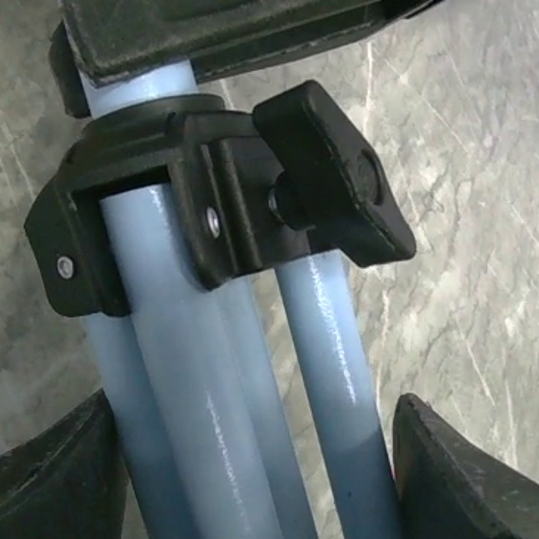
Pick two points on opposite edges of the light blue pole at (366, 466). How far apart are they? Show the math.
Real span: about 1.2 cm
Endpoints: (329, 476), (388, 461)
Span in the image = sqrt((388 - 329)^2 + (476 - 461)^2) = 61 px
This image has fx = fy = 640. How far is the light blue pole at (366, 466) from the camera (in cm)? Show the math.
Distance = focal length * real span / span in the image = 640 * 1.2 / 61 = 12.6 cm
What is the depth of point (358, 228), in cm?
10.9
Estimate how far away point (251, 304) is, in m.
0.12
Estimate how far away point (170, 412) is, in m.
0.10
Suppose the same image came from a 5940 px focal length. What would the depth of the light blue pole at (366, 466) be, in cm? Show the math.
Distance = focal length * real span / span in the image = 5940 * 1.2 / 61 = 116.9 cm
